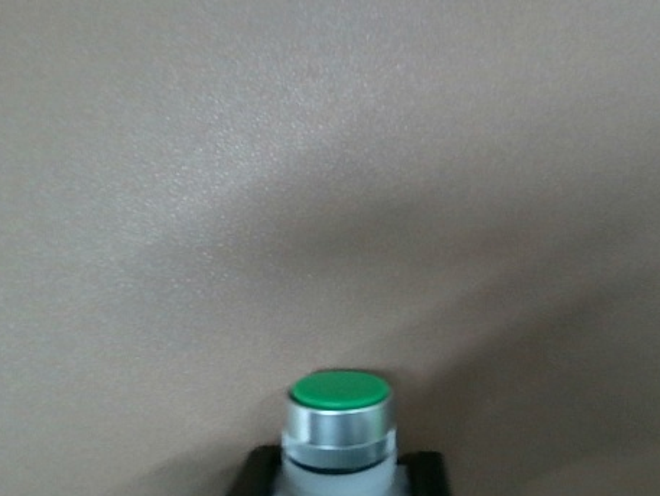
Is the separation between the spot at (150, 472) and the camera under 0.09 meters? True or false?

False

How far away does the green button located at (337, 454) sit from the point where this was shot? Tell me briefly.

Somewhere near 0.132 meters.

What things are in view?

A green-topped silver cylinder, dark parts beside it, and a grayish-beige surface.

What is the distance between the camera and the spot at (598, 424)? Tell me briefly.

Maybe 0.152 meters.

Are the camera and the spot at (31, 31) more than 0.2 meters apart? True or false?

False

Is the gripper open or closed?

It looks closed around the silver cylinder with the green top, though only small dark parts at its sides are visible.

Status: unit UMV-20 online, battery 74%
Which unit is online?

UMV-20

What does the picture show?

A silver cylindrical object with a round green top sits at the bottom edge of the view, in front of a plain grayish-beige surface with soft shadows.

